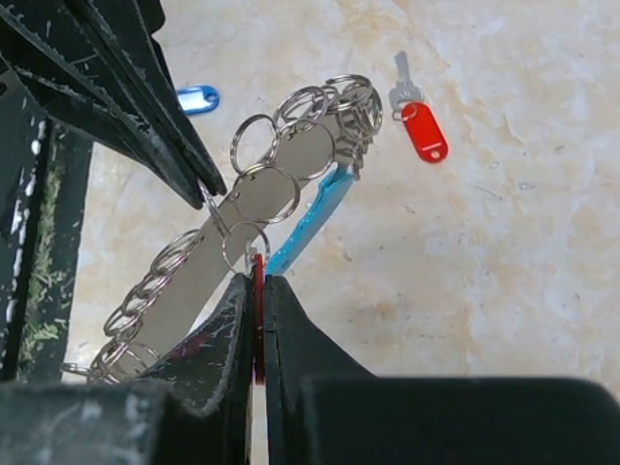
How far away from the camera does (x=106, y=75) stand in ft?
0.48

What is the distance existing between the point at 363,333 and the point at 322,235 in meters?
0.07

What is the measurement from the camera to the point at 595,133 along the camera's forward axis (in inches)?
14.78

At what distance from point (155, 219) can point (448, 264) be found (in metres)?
0.20

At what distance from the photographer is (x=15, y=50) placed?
0.16 meters

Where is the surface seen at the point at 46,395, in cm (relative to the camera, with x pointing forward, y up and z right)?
(3.3, -1.0, -1.7)

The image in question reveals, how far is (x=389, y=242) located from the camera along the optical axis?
0.35 m

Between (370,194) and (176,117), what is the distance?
0.740ft

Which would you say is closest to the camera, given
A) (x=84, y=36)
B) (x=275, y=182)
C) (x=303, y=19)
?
(x=84, y=36)

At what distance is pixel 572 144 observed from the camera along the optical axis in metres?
0.37

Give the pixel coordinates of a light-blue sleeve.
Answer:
(314, 217)

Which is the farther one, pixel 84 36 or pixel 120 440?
pixel 84 36

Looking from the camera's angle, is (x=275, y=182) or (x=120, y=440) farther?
(x=275, y=182)

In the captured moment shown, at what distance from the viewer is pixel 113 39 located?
0.475ft

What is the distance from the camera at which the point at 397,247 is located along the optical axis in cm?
35.3

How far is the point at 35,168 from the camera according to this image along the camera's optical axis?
38.2cm

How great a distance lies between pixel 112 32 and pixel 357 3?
1.043ft

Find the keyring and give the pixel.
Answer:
[248,179]

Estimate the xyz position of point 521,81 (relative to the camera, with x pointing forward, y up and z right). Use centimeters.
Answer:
(39.1, 11.1, 15.4)
